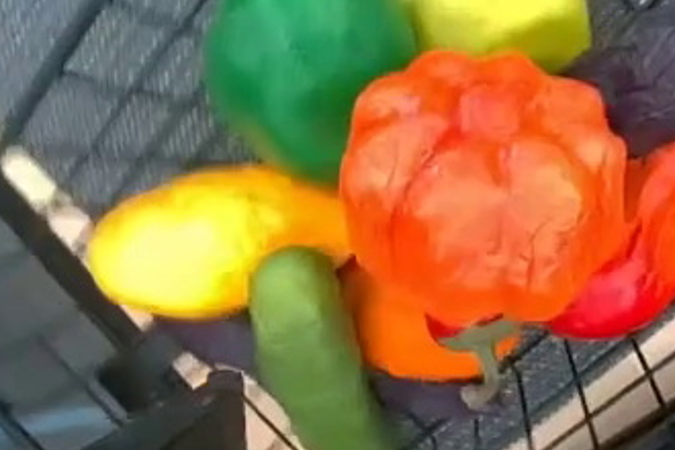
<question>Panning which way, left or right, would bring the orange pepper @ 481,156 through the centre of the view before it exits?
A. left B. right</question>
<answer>B</answer>
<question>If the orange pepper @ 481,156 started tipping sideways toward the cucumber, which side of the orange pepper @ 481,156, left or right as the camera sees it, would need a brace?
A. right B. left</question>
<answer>B</answer>
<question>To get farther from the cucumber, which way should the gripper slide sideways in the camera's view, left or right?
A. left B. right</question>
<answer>B</answer>
